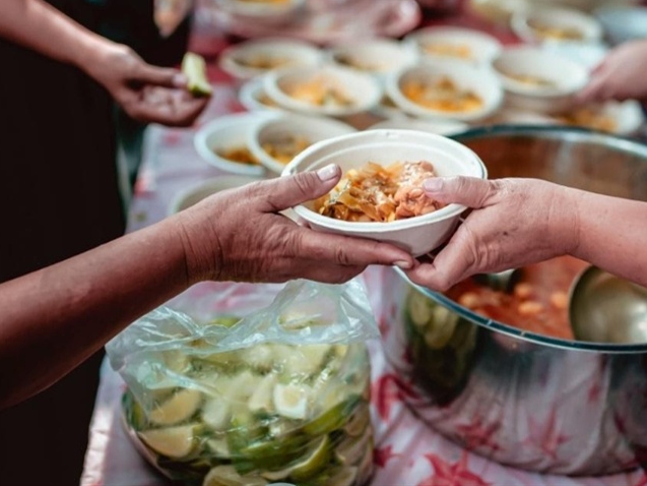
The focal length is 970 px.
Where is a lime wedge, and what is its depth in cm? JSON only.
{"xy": [170, 440], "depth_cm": 78.0}
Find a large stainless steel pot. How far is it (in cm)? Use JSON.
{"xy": [547, 371], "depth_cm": 78.4}
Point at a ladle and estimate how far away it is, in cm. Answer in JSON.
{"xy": [640, 303], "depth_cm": 93.6}
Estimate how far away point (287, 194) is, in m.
0.761
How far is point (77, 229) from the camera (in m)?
1.191
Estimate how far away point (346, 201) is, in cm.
77.7
